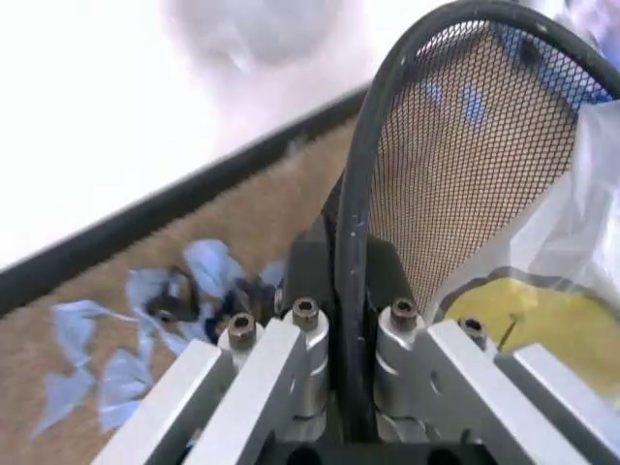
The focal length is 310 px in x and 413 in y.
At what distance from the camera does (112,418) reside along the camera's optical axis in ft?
0.984

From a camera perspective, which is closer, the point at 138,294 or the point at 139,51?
the point at 139,51

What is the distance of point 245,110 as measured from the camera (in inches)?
12.97

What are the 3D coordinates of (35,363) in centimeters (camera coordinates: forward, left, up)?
(29.2, 25.5, -8.9)

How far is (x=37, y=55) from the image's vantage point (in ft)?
0.567

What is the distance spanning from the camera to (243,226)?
0.401 meters

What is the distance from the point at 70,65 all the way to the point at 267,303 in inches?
9.95

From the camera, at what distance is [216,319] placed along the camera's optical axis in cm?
34.8

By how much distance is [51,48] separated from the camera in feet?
0.576

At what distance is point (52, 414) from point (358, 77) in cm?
45.5

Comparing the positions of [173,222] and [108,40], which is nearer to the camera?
[108,40]

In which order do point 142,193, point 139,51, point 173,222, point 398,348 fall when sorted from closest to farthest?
point 398,348 → point 139,51 → point 142,193 → point 173,222

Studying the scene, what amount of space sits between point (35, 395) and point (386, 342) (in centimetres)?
34.7

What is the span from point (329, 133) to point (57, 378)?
402 mm

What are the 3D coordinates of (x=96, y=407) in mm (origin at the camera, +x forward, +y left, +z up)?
(298, 202, -122)

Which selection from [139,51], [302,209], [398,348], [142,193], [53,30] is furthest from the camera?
[302,209]

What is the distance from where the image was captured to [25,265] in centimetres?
27.6

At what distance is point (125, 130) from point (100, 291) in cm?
15.0

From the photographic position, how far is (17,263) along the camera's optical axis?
0.270 meters

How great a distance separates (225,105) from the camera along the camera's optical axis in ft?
0.991

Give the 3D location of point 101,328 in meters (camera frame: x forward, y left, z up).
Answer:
(0.317, 0.209, -0.070)

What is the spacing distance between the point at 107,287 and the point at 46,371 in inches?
2.91

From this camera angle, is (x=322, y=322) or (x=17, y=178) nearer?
(x=322, y=322)
